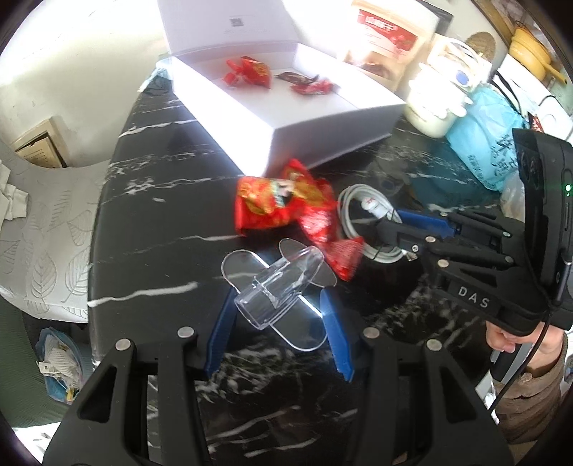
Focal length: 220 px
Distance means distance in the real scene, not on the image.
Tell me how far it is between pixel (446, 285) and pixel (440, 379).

6.5 centimeters.

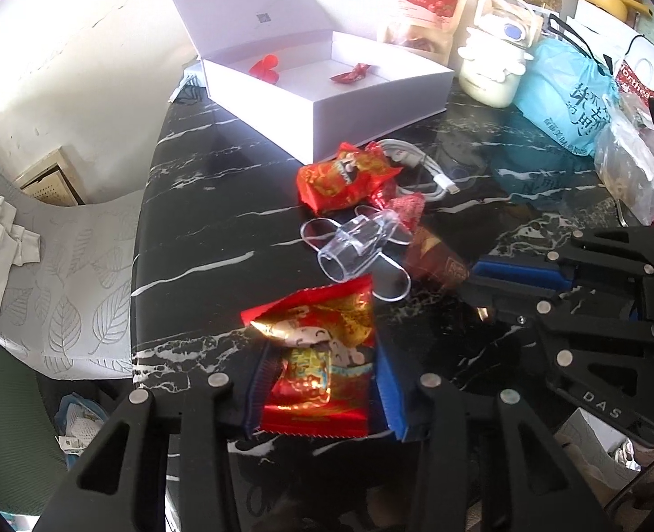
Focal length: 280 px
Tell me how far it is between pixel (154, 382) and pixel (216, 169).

17.3 centimeters.

